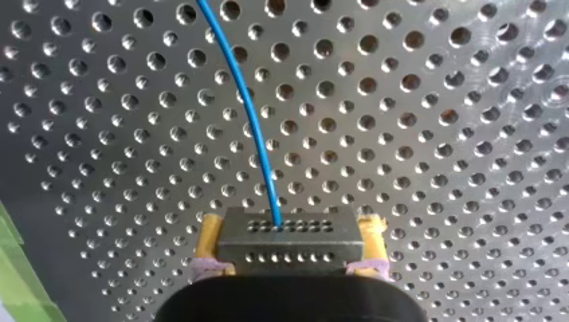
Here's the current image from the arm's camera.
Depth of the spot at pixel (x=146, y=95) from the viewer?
206mm
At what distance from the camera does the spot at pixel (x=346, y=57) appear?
188mm
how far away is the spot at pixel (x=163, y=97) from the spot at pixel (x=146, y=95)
8mm
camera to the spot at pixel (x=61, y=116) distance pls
215mm
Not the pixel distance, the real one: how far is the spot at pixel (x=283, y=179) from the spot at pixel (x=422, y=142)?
77mm
